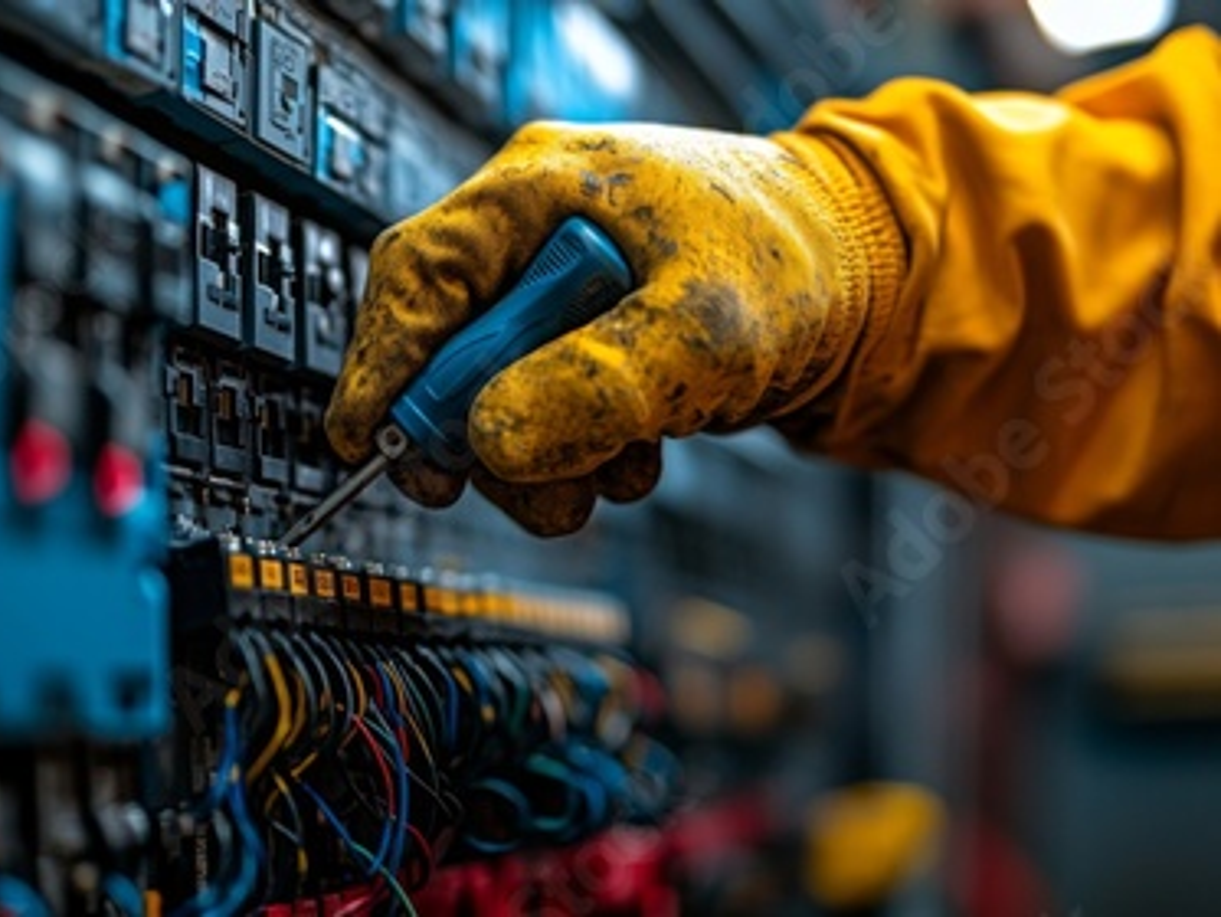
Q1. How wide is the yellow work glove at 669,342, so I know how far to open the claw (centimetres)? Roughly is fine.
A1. around 10 centimetres

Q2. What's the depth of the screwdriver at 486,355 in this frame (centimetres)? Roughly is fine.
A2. around 76 centimetres

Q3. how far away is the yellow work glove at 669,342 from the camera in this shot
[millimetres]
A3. around 749 millimetres

